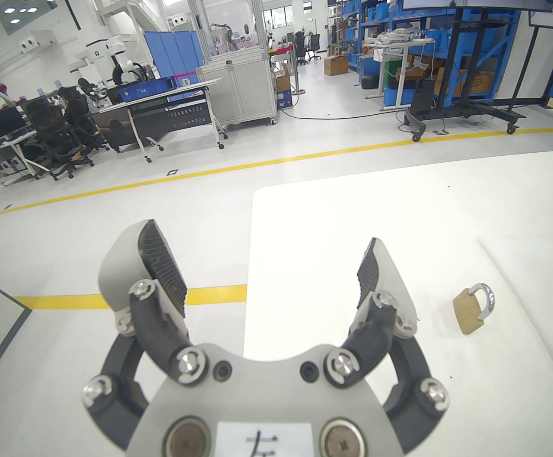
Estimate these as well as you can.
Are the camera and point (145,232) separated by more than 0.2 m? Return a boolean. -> False
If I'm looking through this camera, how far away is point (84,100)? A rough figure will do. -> Approximately 3.2 m.
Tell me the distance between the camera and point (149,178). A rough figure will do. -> Approximately 2.5 m.
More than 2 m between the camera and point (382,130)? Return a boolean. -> True
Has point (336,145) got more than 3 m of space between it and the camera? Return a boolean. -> False
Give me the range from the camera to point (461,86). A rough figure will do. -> Approximately 2.2 m.
